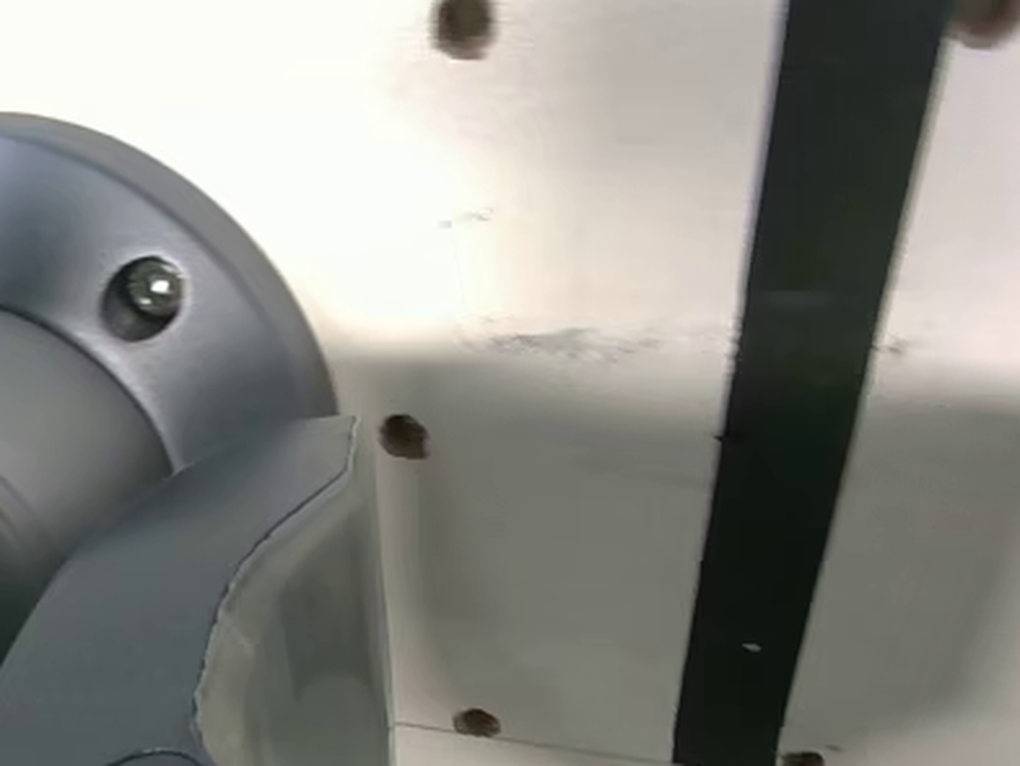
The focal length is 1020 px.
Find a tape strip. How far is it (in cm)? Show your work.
Pixel: (813, 336)
Opposite edges: (739, 320), (873, 352)
Apparent size = sqrt((873 - 739)^2 + (352 - 320)^2) = 138 px
Actual size: about 2.0 cm
Distance from the camera = focal length * actual size / apparent size = 1020 * 2.0 / 138 = 14.8 cm
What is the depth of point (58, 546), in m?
0.139
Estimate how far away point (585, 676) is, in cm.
20.1
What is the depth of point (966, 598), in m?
0.169
